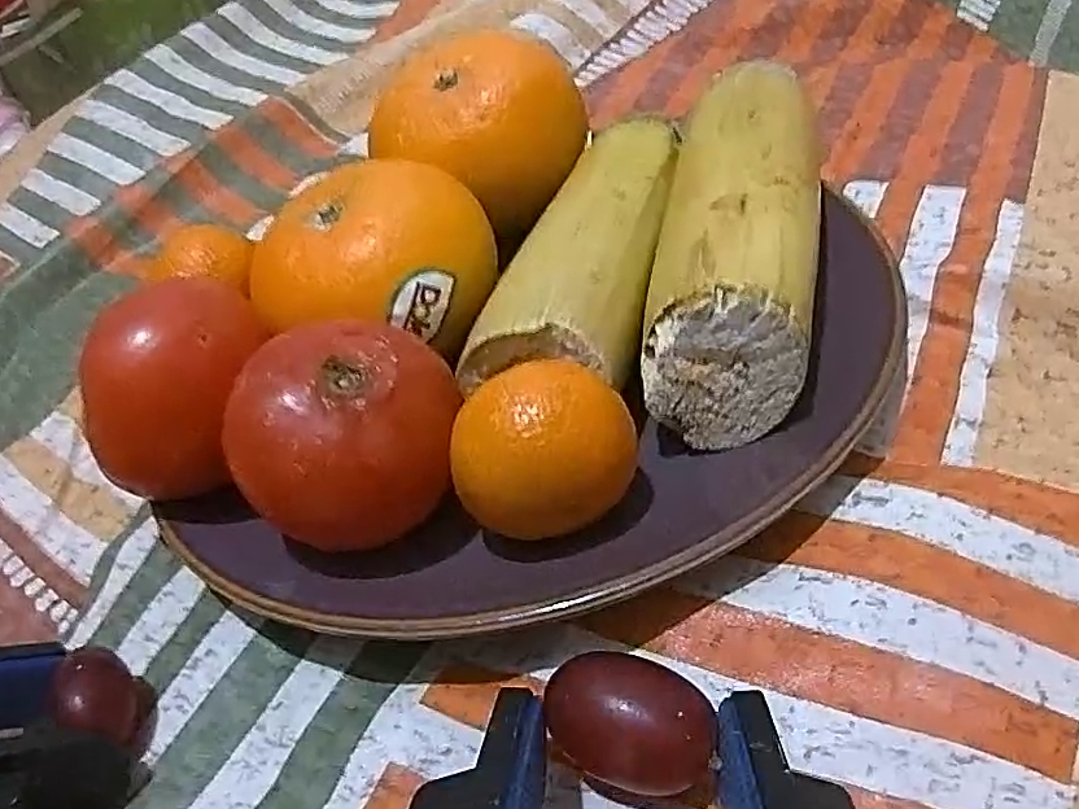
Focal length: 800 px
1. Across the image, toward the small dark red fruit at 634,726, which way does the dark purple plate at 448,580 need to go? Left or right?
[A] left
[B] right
[B] right
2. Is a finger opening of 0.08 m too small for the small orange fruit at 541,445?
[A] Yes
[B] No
[B] No
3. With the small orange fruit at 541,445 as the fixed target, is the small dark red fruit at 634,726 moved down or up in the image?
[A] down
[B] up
[B] up
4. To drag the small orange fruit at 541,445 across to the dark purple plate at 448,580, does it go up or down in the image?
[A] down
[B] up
[A] down
